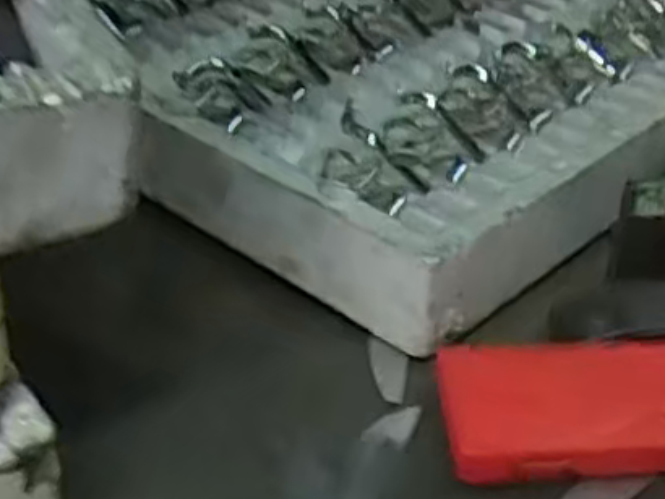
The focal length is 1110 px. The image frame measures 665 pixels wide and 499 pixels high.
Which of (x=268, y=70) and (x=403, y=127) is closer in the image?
(x=403, y=127)

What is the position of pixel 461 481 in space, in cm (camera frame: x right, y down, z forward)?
(7.7, 13.9, 65.8)

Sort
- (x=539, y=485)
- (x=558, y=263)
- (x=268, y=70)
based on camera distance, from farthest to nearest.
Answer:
(x=268, y=70) > (x=558, y=263) > (x=539, y=485)

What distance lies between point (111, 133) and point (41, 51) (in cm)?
5.9

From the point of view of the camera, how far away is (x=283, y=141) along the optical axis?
82.3 centimetres

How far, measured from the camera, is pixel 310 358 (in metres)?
0.78

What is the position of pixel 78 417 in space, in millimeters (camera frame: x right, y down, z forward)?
(-160, 106, 713)

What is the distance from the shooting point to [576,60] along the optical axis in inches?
38.59

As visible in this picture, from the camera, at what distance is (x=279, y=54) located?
3.193ft

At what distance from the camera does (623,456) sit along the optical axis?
26.21 inches

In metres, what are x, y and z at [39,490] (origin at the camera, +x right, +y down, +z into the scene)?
(-0.151, 0.124, 0.584)

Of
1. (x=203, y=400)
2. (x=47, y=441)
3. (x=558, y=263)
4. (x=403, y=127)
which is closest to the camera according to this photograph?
(x=47, y=441)

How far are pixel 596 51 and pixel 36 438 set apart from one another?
0.64 meters

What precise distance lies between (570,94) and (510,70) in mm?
56

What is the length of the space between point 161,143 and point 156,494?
29.1cm

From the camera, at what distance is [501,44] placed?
38.40 inches

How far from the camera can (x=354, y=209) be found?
743mm

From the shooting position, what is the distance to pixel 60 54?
0.50 metres

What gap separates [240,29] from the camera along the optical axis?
3.176 ft

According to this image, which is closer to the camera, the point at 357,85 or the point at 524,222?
the point at 524,222

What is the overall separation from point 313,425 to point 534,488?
152 mm

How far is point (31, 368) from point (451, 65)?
0.42 metres

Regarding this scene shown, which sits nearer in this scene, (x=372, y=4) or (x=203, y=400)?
(x=203, y=400)
